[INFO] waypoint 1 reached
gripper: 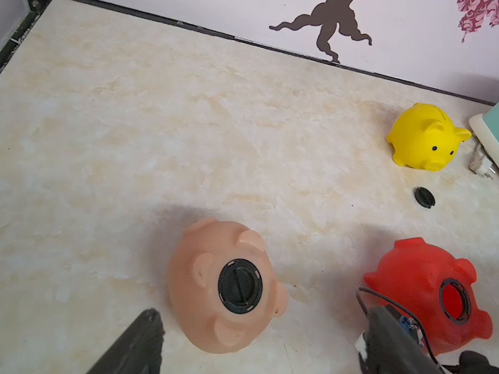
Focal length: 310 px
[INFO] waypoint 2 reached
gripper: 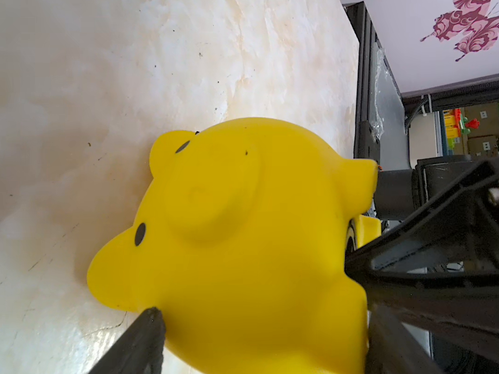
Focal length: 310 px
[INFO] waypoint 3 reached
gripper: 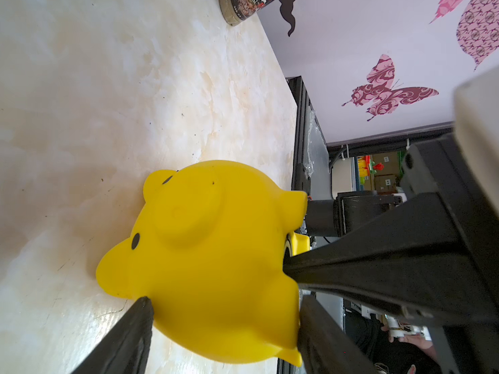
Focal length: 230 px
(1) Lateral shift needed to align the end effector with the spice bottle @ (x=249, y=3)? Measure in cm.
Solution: 3.4 cm to the right
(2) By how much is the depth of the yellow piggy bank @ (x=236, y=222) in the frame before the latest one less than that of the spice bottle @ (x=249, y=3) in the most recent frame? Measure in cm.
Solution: 16.8 cm
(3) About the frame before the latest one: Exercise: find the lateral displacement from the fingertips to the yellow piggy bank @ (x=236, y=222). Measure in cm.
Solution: 0.8 cm to the left
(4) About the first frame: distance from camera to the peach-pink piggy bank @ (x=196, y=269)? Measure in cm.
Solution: approximately 26.5 cm
